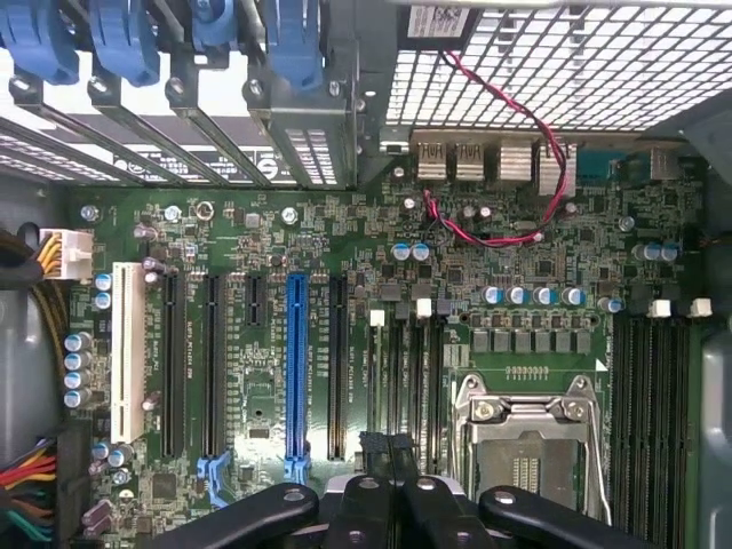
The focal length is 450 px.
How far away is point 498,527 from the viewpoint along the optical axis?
90mm

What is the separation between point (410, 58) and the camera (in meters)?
0.130

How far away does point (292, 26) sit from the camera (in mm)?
99

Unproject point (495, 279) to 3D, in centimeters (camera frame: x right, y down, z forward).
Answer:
(6.6, 0.0, 22.8)

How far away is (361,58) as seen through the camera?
128 mm

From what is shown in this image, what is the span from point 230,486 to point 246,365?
0.062 m

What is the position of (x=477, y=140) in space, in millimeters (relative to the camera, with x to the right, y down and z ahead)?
(51, -63, 202)

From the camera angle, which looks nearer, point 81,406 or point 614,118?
point 614,118

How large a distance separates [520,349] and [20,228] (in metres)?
0.242

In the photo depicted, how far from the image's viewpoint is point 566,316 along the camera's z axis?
0.749 feet

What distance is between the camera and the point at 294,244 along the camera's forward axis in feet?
0.743

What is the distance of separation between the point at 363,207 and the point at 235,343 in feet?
0.308

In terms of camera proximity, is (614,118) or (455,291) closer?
(614,118)

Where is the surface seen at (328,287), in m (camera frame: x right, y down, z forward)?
(-0.018, 0.004, 0.226)

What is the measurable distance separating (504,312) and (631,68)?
0.124 meters

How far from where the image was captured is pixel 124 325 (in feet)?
0.696

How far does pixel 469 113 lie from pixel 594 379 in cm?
14.9

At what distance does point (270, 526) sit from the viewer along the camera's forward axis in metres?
0.083

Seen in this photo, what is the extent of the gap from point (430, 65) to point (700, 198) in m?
0.183

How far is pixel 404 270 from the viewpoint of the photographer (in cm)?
22.7

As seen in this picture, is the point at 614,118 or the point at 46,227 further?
the point at 46,227
